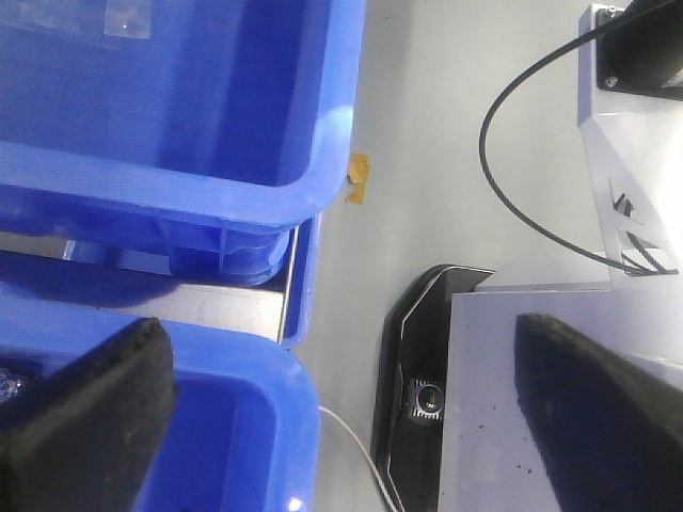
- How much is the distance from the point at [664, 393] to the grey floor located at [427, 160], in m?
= 1.178
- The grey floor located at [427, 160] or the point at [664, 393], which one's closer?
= point at [664, 393]
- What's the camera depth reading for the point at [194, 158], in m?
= 0.358
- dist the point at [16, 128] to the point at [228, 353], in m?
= 0.251
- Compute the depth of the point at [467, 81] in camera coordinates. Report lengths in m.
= 1.292
